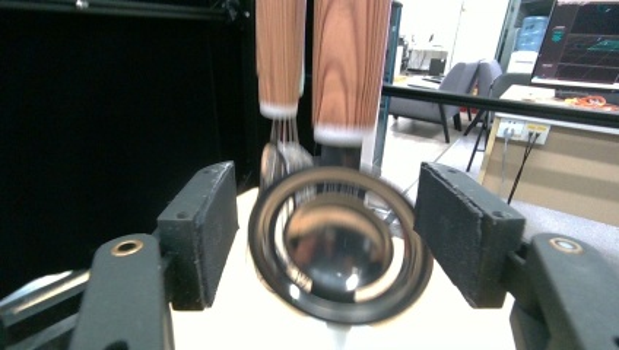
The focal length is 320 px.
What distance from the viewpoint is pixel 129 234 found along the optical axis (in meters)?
1.217

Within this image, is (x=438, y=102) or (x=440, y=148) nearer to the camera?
(x=438, y=102)

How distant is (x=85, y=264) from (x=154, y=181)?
1.228 feet

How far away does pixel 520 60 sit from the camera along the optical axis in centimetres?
343.3

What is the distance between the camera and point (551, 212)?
4.531ft

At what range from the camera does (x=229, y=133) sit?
1.441 m

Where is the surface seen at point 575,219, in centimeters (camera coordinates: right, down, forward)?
(114.7, 19.2, 135.0)

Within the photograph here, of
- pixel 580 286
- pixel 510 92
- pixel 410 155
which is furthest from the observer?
pixel 410 155

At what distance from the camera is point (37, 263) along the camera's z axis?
3.364 ft

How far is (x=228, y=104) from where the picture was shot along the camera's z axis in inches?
54.40

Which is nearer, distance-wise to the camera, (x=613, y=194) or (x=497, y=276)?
(x=497, y=276)

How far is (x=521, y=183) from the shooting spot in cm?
135.7

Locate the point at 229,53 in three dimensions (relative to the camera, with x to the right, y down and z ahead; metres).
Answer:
(-0.325, -0.504, 1.309)

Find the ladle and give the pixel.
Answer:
[339,244]

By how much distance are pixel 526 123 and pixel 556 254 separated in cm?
146.8

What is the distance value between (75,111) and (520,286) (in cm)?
119.8

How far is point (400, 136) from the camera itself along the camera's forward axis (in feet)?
10.613

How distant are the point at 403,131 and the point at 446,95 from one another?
2425 millimetres
